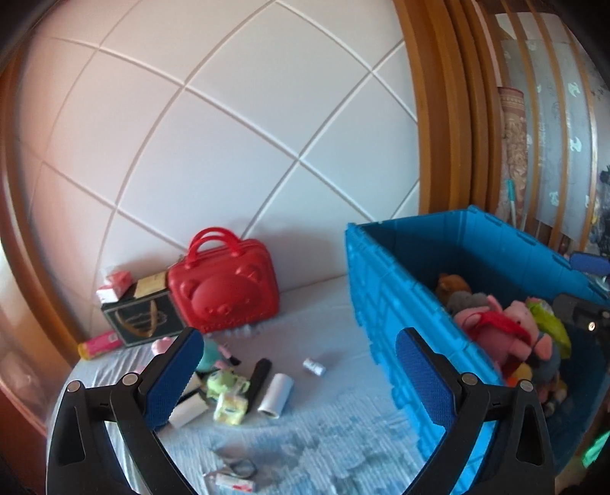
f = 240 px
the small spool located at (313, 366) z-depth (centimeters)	52
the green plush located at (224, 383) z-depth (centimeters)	44
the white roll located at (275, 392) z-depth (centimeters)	44
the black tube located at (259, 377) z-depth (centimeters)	50
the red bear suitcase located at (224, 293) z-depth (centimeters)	59
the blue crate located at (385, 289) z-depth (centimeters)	34
